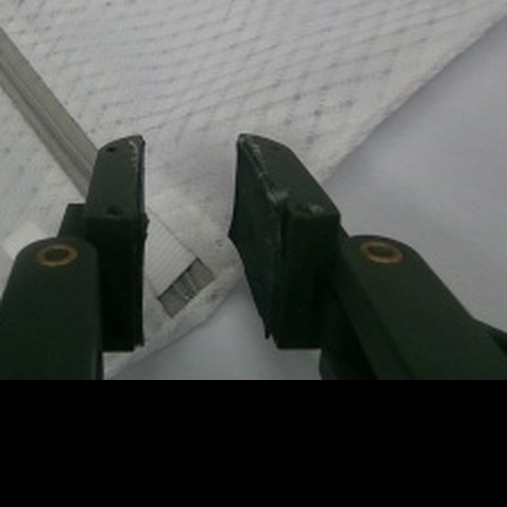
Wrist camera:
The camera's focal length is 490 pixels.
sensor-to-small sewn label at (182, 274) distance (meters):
0.102
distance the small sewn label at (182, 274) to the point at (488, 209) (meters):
0.073
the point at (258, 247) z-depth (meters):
0.088
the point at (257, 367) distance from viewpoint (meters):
0.116
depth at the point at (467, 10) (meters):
0.143
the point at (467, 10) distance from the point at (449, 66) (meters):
0.018
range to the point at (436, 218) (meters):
0.126
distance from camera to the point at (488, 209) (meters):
0.126
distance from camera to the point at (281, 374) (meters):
0.115
